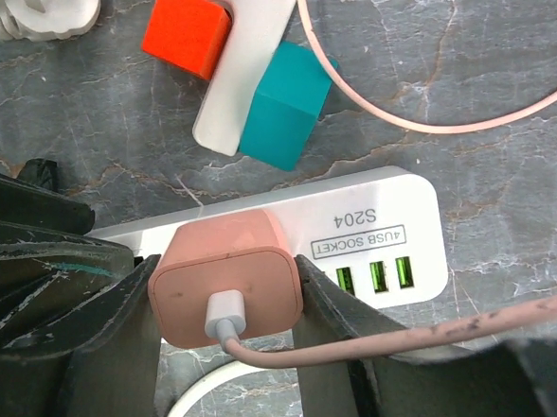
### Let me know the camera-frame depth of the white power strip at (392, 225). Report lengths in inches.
6.0

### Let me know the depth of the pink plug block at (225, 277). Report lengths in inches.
4.4

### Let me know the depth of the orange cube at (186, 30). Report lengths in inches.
5.8

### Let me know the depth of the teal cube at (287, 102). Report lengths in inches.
6.1

